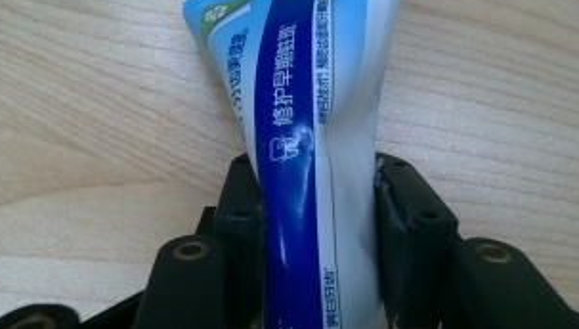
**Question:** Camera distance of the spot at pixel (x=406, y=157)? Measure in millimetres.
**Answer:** 118

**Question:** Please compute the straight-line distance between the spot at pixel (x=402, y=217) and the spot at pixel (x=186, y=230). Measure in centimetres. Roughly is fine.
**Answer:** 6

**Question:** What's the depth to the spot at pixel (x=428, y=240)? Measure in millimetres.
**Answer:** 70

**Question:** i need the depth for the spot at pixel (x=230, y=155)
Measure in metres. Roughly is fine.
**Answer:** 0.12

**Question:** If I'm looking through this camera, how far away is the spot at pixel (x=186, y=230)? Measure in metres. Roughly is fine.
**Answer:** 0.11

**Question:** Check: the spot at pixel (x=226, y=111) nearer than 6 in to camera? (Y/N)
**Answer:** Y

